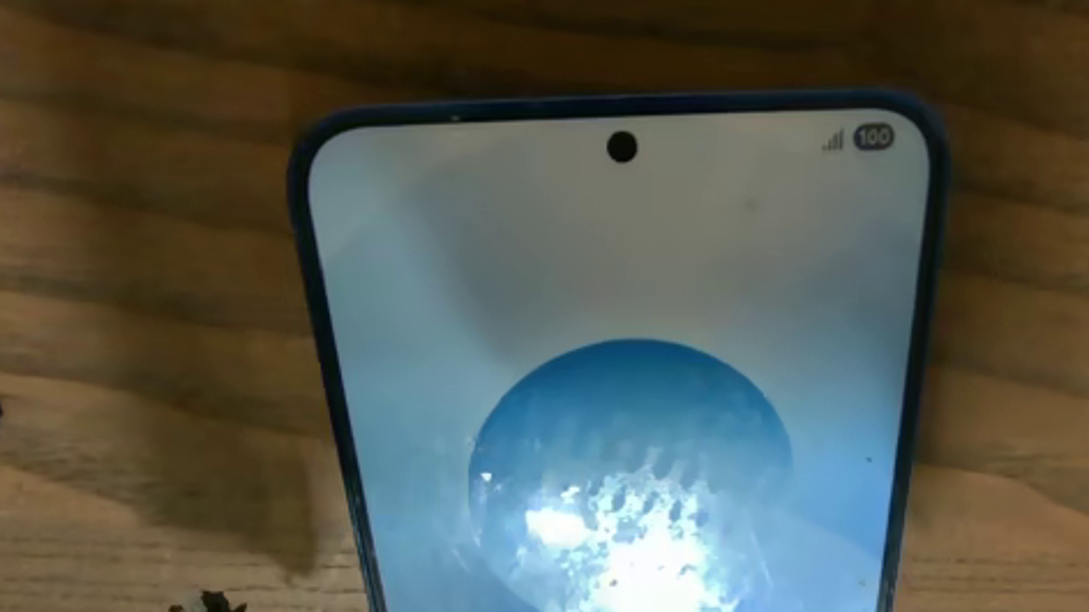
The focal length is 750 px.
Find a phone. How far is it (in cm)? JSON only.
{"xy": [619, 273], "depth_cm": 9.1}
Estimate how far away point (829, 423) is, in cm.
9.9
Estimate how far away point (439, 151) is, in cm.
8.5
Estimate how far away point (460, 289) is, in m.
0.090
